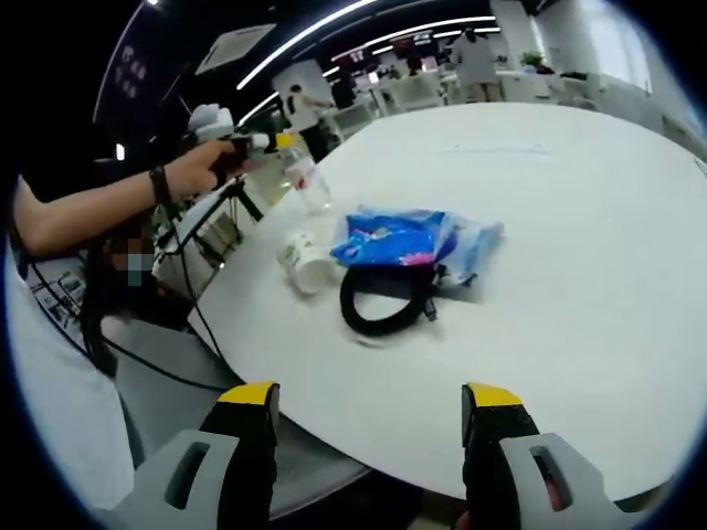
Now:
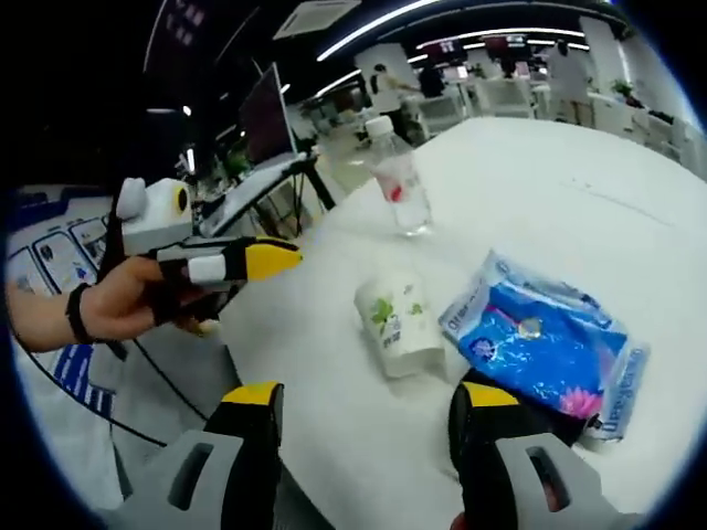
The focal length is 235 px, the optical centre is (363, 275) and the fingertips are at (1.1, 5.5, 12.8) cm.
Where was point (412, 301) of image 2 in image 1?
[306, 241]
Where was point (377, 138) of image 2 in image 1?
[282, 151]
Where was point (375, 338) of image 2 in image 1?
[292, 276]
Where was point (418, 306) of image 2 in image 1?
[309, 242]
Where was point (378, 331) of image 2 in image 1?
[291, 266]
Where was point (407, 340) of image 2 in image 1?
[302, 259]
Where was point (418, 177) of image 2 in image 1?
[315, 168]
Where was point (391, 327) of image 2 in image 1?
[294, 256]
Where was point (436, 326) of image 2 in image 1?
[326, 252]
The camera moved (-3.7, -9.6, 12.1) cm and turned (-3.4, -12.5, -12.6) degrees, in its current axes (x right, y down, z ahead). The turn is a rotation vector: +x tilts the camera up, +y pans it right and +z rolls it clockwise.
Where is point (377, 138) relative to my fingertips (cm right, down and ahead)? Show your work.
Match in image 1: (282, 151)
Lens distortion: too large to triangulate
Depth by eye ≈ 26.1 cm
Right of the camera ≈ 1.8 cm
Down from the camera ≈ -17.4 cm
Offset = (right, down, depth) - fingertips = (1.8, -17.4, 26.1) - (1.1, 5.5, 12.8) = (0.7, -22.9, 13.3) cm
Between the fingers? no
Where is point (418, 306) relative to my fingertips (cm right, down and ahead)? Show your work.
Match in image 1: (309, 242)
Lens distortion: small
With the camera's turn undone = (309, 242) rotated by (3.4, 12.5, 12.6) degrees = (370, 223)
Shift in y = 223 - 306 = -83 px
Pixels from centre = 223 - 275 = -52 px
Depth = (focal length * move down - pixels from centre * move ahead) / shift = (235 * (-9.6) - (-52) * 12.1) / (-83) = (-2256 - (-629.2)) / (-83) = -1626.8 / (-83) = 19.6 cm
Right of the camera = (x - centre x) * depth / focal length = (418 - 363) * 19.6 / 235 = 4.6 cm
Down from the camera = (y - centre y) * depth / focal length = (306 - 275) * 19.6 / 235 = 2.6 cm
Offset = (right, down, depth) - fingertips = (4.6, 2.6, 19.6) - (1.1, 5.5, 12.8) = (3.5, -2.9, 6.8) cm
Between the fingers? no
